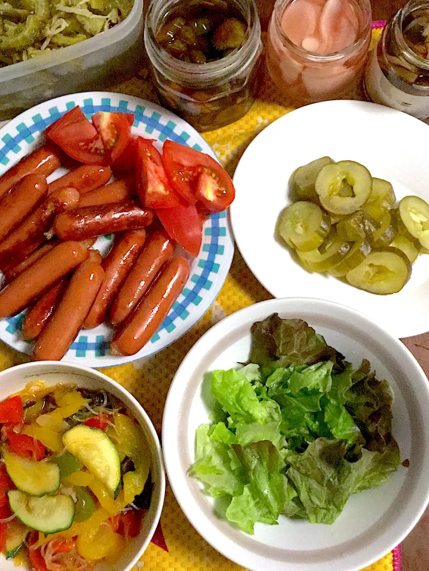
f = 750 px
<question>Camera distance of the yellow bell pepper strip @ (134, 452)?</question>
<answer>Roughly 23.3 in.</answer>
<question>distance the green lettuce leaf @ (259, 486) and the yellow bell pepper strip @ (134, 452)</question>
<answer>Roughly 4.1 in.</answer>
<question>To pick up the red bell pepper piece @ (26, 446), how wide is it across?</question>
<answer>Roughly 0.7 in.</answer>
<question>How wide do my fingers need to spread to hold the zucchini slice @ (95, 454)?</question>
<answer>Roughly 1.1 in.</answer>
